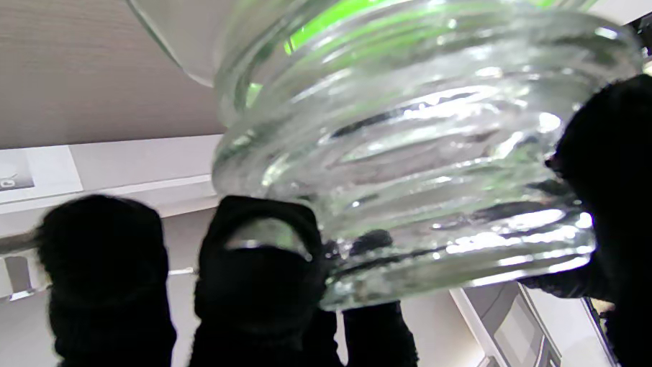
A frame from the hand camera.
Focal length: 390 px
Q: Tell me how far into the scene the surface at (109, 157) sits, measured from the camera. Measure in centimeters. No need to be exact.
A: Estimated at 42 cm.
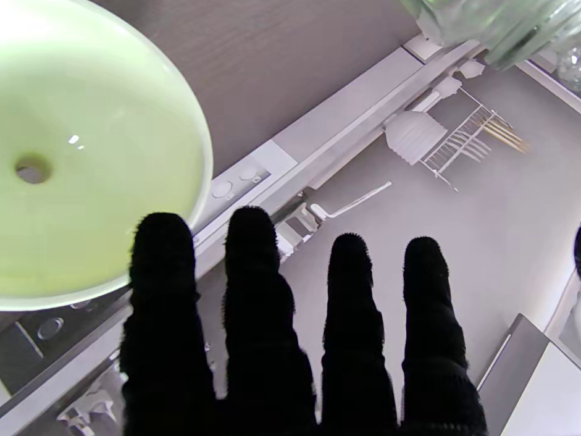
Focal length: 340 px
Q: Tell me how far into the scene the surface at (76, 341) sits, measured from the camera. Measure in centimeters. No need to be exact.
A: Estimated at 41 cm.
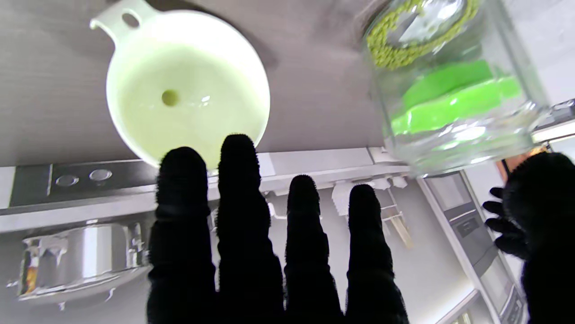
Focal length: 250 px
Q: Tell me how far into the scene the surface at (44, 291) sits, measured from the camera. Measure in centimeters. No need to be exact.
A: Estimated at 31 cm.
